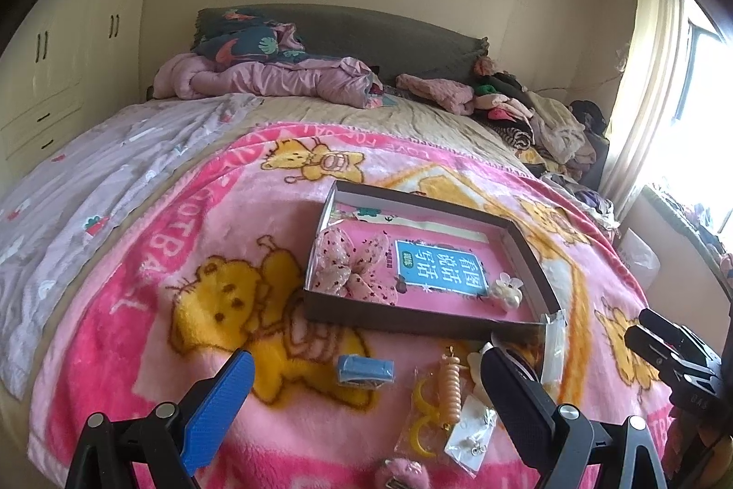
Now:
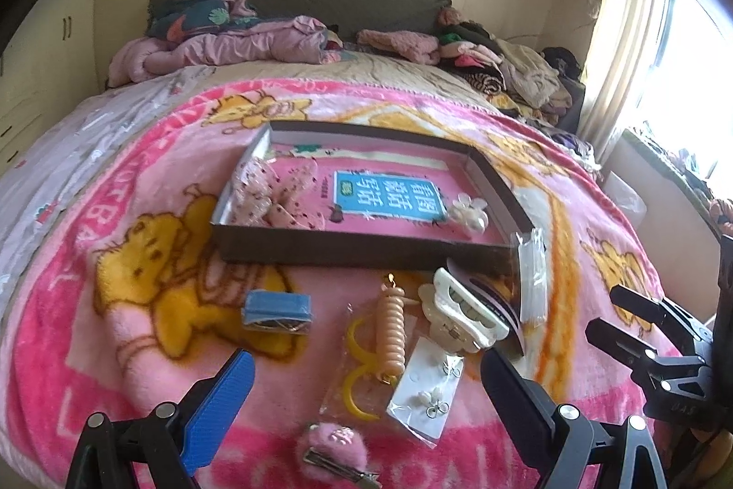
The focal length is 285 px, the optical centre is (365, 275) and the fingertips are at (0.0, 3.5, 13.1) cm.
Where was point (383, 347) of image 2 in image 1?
[446, 404]
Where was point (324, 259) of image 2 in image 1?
[395, 327]
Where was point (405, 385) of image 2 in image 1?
[457, 431]
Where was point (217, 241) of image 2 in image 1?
[306, 304]
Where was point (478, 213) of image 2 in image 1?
[515, 291]
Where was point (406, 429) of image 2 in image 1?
[456, 463]
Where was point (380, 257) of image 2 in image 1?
[439, 329]
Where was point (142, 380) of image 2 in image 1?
[239, 422]
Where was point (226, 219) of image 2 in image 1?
[311, 283]
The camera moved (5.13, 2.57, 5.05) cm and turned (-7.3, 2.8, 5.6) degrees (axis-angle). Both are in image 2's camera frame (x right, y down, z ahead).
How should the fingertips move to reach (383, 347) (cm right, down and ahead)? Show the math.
Same point in image 1: (446, 404)
Lens distortion: too large to triangulate
Depth by eye ≈ 16.7 cm
Right of the camera = (x - centre x) · depth / focal length = (383 - 365) · 16.7 / 285 = 1.1 cm
Down from the camera = (y - centre y) · depth / focal length = (347 - 275) · 16.7 / 285 = 4.2 cm
From the fingertips = (right, down, depth) - fingertips = (1.1, 4.2, 16.7) - (0.0, 3.5, 13.1) = (1.1, 0.7, 3.6) cm
Is that point where the fingertips would close? no
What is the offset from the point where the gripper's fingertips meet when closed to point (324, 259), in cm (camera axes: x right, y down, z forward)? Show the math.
Same point in image 1: (395, 327)
Lens distortion: small
With the camera's turn undone = (395, 327) rotated by (7.3, -2.8, -5.6) degrees = (384, 288)
Parallax in x = 384 - 324 = 60 px
Pixels from centre = 384 - 365 = 19 px
Depth = (focal length · move right - pixels from centre · move ahead) / parallax = (285 · 5.13 - 19 · 5.05) / 60 = (1462.05 - 95.95) / 60 = 1366.1 / 60 = 22.8 cm
Right of the camera = (x - centre x) · depth / focal length = (324 - 365) · 22.8 / 285 = -3.3 cm
Down from the camera = (y - centre y) · depth / focal length = (259 - 275) · 22.8 / 285 = -1.3 cm
From the fingertips = (right, down, depth) - fingertips = (-3.3, -1.3, 22.8) - (0.0, 3.5, 13.1) = (-3.3, -4.8, 9.7) cm
Is that point where the fingertips would close? no
